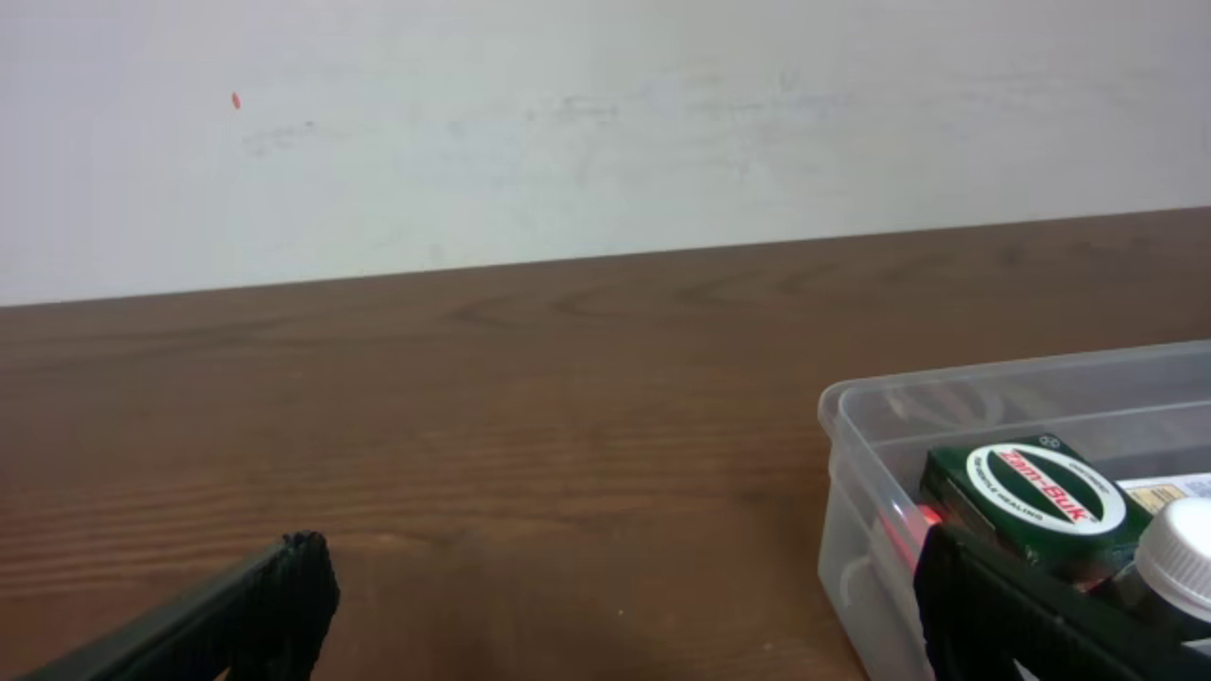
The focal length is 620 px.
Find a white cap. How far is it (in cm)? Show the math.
Location: (1175, 541)
Opposite edges: (1173, 502), (1173, 604)
Size in the image = 604 - 502 = 102 px
Actual size ≈ 2.7 cm
Depth = focal length · actual size / size in the image = 620 · 2.7 / 102 = 16.4 cm
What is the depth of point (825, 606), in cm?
27.6
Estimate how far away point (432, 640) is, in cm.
26.6
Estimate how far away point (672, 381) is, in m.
0.432
